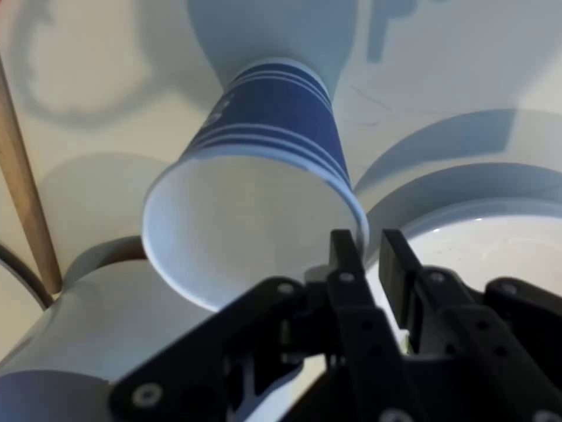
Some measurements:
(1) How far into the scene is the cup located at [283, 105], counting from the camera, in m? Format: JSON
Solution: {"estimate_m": 0.172}
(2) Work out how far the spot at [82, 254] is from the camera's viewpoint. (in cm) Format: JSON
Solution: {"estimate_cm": 36.1}
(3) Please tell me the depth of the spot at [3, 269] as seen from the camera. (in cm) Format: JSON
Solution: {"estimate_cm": 36.8}
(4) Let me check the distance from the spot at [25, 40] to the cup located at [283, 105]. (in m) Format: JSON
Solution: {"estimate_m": 0.193}
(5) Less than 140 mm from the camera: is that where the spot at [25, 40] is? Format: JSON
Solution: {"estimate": false}
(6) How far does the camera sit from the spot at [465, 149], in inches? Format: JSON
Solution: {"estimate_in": 9.9}
